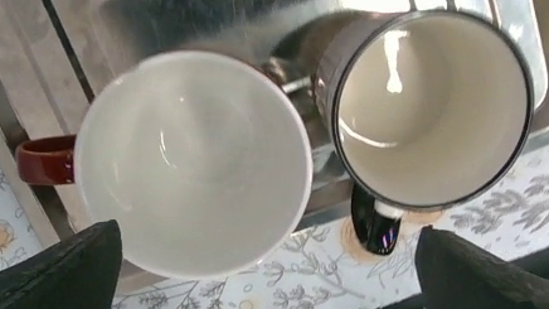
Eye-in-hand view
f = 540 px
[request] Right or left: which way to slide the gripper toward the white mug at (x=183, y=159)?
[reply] In the photo, the white mug at (x=183, y=159) is found to the left of the gripper.
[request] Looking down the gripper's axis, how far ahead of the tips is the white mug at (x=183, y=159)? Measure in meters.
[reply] For the fingertips to be even with the white mug at (x=183, y=159), the arm must advance 0.127 m.
